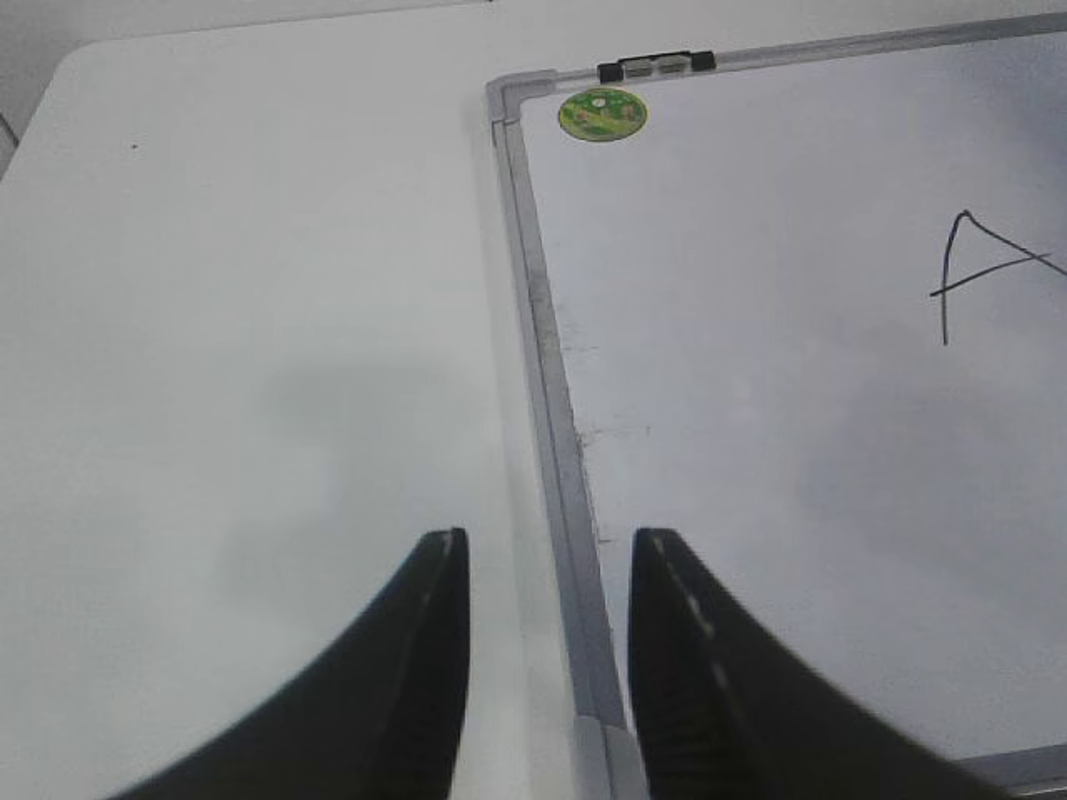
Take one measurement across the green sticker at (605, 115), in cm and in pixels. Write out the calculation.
Physical size ≈ 5.5 cm
Edge pixels: (559, 115), (647, 115)
Size in pixels = 647 - 559 = 88 px
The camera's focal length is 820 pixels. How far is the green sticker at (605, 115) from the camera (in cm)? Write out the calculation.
Distance from the camera = focal length * physical size / size in pixels = 820 * 5.5 / 88 = 51.2 cm
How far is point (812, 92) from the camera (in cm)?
51.6
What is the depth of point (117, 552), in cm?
34.4
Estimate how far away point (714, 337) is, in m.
0.397
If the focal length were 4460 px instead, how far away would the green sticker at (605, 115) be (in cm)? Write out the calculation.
Distance from the camera = focal length * physical size / size in pixels = 4460 * 5.5 / 88 = 278.8 cm
